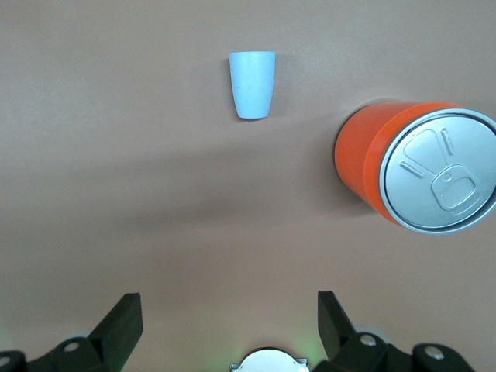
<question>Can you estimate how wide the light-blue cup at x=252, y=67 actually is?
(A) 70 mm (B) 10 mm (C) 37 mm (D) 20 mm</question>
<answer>(A)</answer>
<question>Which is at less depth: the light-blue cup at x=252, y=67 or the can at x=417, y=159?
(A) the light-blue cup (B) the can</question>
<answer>(B)</answer>
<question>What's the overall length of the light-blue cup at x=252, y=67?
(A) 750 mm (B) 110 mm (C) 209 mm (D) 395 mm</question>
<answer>(B)</answer>
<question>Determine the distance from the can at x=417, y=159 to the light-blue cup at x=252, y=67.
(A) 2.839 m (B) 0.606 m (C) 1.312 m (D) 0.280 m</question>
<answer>(D)</answer>
